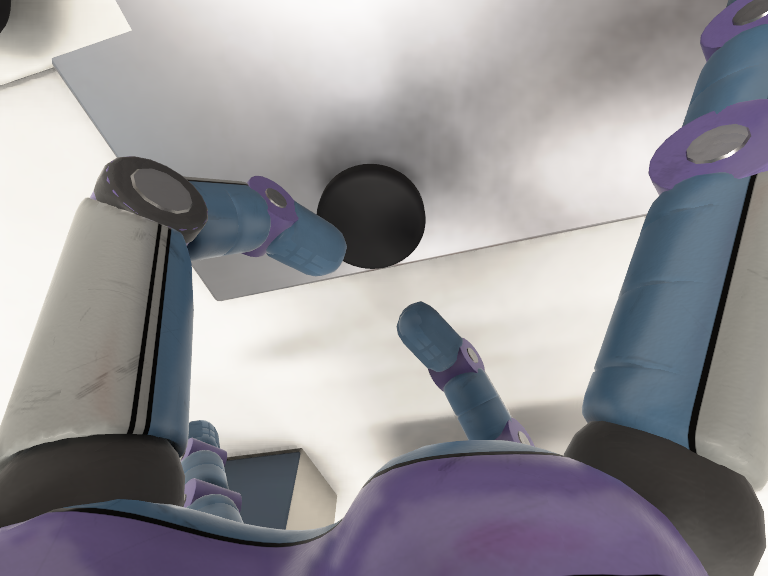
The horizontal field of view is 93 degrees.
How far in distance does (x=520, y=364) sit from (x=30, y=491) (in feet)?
1.017

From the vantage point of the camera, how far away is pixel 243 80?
17.3 centimetres

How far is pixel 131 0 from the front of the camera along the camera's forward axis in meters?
0.155

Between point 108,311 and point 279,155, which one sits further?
point 279,155

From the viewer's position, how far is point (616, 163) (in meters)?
0.195

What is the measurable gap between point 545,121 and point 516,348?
0.577 feet

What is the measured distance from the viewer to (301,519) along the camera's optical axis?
0.362 m

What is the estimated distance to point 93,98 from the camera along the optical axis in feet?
0.585

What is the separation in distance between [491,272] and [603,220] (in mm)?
72

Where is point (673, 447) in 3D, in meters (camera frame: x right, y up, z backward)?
(0.038, -0.021, -0.047)

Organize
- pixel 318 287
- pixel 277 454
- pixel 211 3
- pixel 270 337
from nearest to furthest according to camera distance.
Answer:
1. pixel 211 3
2. pixel 318 287
3. pixel 270 337
4. pixel 277 454

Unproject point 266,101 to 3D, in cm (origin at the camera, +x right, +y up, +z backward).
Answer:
(-5.8, 9.1, -17.8)

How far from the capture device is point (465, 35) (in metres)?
0.161

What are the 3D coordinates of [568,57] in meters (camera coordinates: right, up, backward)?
(0.084, 0.105, -0.166)

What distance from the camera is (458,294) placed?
0.261m

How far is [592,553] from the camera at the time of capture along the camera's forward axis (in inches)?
1.00

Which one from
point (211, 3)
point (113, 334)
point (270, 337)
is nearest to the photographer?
point (113, 334)

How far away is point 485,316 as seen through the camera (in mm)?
274

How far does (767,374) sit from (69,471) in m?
0.090

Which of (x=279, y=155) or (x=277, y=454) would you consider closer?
(x=279, y=155)

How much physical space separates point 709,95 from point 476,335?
0.740 feet

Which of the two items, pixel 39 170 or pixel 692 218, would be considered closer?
pixel 692 218

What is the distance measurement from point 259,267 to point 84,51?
0.132 metres
